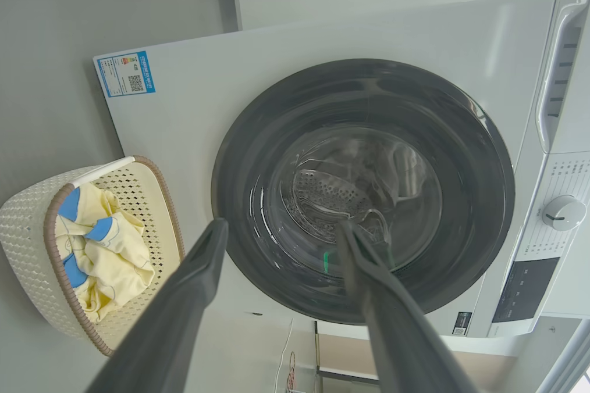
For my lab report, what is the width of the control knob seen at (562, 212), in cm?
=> around 5.9 cm
